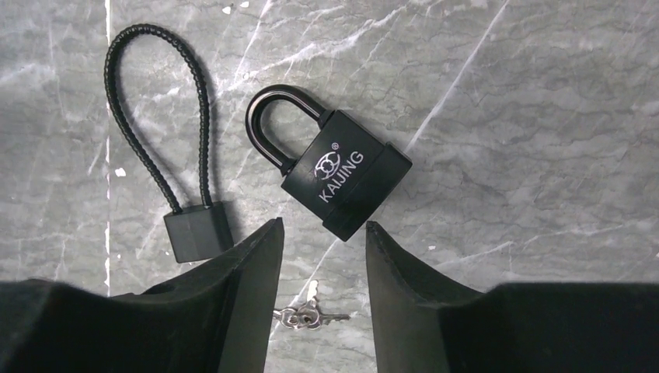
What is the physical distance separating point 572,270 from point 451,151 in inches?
4.13

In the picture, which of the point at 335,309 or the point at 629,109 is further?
the point at 335,309

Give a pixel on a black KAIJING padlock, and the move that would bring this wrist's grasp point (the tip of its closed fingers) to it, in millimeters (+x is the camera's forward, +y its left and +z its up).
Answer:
(346, 183), offset (27, -11, 20)

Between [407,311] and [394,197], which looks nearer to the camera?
[407,311]

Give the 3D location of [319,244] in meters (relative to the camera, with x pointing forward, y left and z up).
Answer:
(0.213, 0.010, -0.037)

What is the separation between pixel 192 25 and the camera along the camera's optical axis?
186mm

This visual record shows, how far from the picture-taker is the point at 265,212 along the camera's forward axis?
211 millimetres

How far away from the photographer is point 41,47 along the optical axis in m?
0.20

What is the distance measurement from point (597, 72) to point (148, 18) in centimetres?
24.4

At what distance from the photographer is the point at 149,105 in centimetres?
20.1

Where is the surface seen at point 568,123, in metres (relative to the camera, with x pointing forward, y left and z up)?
(0.180, -0.125, 0.033)

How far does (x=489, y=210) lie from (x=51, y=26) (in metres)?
0.28

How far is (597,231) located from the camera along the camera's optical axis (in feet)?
0.63

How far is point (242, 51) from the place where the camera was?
187 mm

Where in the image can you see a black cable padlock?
(196, 230)

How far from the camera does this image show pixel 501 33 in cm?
17.2

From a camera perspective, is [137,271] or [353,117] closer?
[353,117]

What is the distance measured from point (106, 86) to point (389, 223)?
0.18 meters

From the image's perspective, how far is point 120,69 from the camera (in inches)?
7.76
